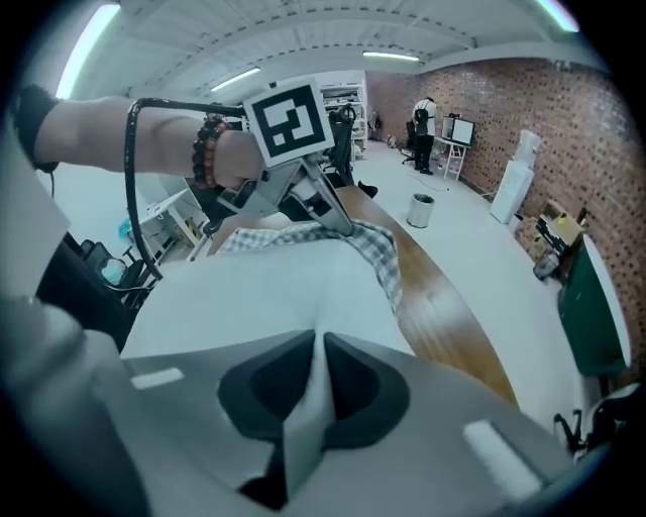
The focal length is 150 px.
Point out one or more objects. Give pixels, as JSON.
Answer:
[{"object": "white pillow", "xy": [273, 287]}]

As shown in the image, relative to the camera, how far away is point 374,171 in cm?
272.6

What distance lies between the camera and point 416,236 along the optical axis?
1.38 metres

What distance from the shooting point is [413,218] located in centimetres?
144.6

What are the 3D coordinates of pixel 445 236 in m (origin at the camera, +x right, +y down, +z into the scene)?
(1.303, -0.200, 1.329)

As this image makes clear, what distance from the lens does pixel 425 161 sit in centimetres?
243.8

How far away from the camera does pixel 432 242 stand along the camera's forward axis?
51.25 inches

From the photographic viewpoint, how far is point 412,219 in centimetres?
146.1

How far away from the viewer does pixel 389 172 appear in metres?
2.63

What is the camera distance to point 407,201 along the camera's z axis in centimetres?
185.0

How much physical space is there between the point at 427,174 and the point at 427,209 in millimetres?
1918

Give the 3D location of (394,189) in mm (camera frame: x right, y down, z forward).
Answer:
(1136, -1023, 2115)
